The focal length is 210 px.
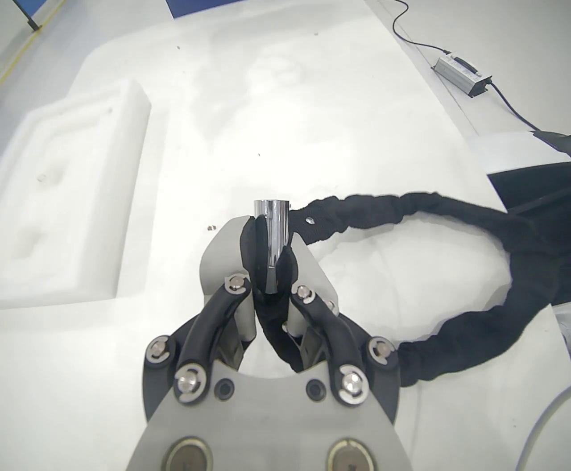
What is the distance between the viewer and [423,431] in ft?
0.45

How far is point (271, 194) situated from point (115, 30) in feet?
9.50

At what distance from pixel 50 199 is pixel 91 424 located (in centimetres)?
24.8

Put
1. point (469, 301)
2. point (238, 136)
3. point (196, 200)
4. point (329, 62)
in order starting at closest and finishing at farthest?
point (469, 301), point (196, 200), point (238, 136), point (329, 62)

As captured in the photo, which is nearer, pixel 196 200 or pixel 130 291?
pixel 130 291

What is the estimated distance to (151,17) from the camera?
1782 mm

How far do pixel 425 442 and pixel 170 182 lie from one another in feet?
1.11

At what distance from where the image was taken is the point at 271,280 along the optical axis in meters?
0.11

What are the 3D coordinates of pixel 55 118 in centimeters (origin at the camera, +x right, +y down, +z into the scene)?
(-33.8, -18.7, 30.1)

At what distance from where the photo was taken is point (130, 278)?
0.711 feet

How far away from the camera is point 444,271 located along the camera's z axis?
17.6 cm

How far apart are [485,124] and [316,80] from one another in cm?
116.2

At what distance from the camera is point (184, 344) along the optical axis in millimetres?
68

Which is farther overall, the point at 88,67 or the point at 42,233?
the point at 88,67

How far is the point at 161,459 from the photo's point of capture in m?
0.05

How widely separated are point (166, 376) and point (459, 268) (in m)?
0.22

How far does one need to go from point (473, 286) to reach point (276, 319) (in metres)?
0.18

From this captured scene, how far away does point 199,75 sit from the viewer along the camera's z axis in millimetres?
335

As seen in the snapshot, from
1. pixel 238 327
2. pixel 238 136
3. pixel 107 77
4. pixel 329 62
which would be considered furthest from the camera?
pixel 107 77

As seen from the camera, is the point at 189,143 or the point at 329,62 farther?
the point at 329,62

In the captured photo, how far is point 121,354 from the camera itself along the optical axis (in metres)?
0.19

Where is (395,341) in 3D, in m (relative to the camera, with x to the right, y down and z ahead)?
(0.096, 0.080, 0.163)

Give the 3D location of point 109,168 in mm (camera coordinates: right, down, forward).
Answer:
(-188, -81, 237)
